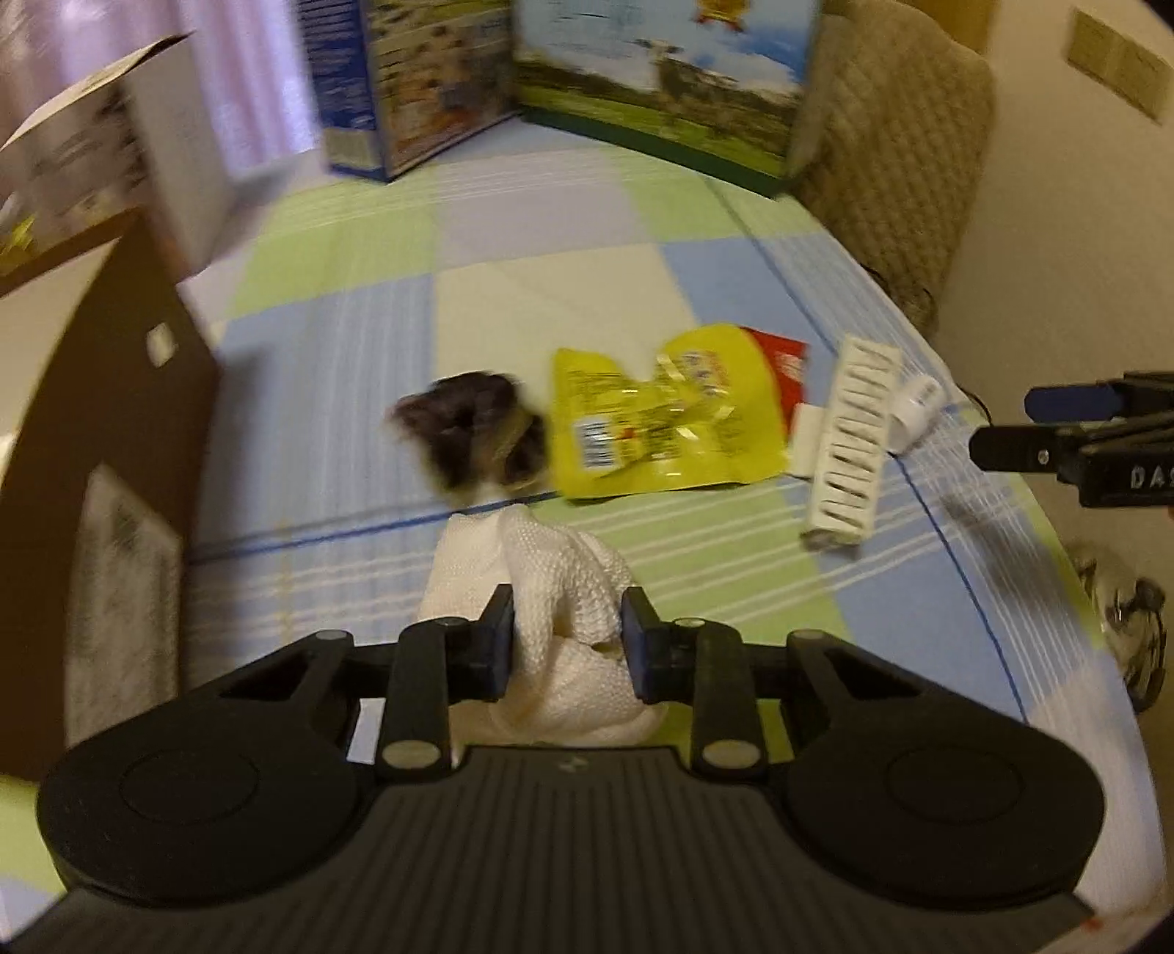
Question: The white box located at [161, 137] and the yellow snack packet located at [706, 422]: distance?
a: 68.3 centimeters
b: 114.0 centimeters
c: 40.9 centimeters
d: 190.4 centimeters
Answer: c

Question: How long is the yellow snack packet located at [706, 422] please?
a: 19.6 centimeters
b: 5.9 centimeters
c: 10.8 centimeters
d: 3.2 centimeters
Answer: c

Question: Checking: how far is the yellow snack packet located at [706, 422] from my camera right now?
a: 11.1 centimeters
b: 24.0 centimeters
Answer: b

